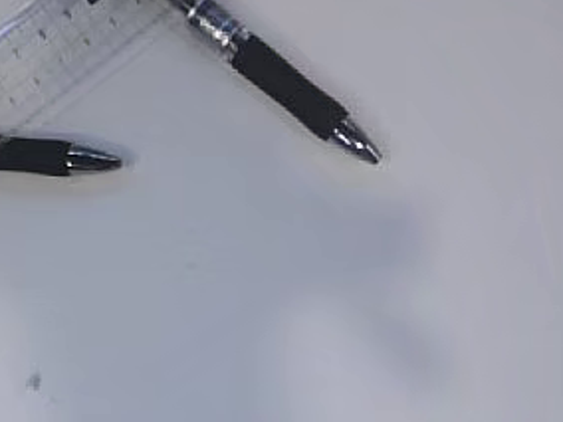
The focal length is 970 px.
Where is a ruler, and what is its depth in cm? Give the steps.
Position in the image: (26, 70)
Edges: (17, 15), (77, 88)
Apparent size = √((77 − 17)² + (88 − 15)²) = 94 px
Real size ≈ 2.9 cm
Depth = focal length × real size ÷ apparent size = 970 × 2.9 ÷ 94 = 29.9 cm
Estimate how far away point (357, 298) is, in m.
0.30
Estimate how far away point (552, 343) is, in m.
0.29
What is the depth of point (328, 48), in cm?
29.8
